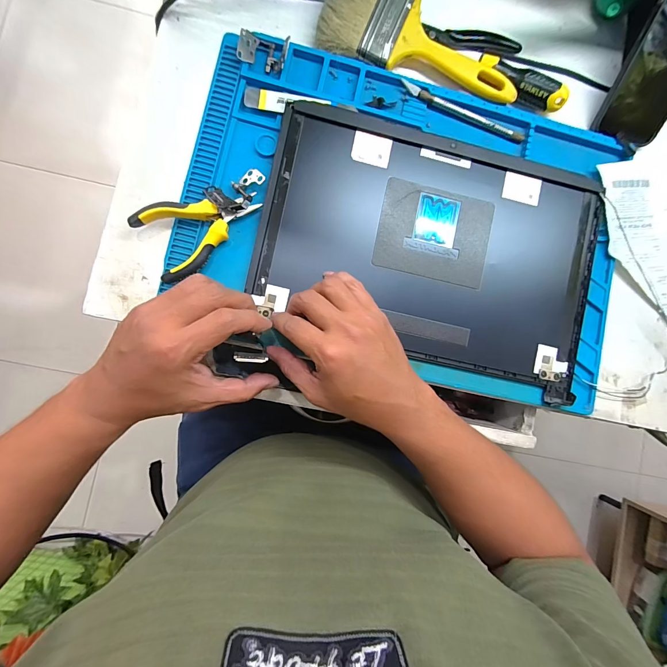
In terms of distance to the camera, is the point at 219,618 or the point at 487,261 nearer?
the point at 219,618

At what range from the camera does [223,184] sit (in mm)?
334

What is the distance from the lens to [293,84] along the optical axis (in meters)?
0.344

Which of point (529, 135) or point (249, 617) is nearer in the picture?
point (249, 617)

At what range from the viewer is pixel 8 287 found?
3.651ft

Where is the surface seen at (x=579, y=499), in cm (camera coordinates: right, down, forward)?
(86.5, 58.2, 113.0)

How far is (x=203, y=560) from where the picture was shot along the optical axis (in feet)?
0.719

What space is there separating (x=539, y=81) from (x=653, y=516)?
1.203 metres

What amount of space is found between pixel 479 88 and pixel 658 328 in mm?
344

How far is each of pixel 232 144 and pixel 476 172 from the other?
0.266 metres

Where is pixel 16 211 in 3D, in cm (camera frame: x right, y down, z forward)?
(-105.6, -40.7, 107.3)

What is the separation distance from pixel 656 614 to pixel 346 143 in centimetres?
144.4

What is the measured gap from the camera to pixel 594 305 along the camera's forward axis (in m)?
0.373

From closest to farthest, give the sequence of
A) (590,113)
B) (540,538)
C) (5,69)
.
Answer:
(540,538) → (590,113) → (5,69)

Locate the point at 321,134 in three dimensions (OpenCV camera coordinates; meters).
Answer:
(-0.013, -0.209, 0.339)

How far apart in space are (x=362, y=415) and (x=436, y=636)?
0.470 ft

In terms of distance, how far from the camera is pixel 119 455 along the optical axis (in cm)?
102.9

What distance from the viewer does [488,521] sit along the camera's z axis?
29.7 centimetres

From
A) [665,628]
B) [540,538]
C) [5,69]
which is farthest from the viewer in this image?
[5,69]

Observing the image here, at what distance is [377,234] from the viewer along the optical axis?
34.4cm

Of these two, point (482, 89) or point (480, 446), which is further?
point (482, 89)

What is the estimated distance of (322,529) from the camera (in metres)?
0.264

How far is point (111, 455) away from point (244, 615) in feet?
3.517
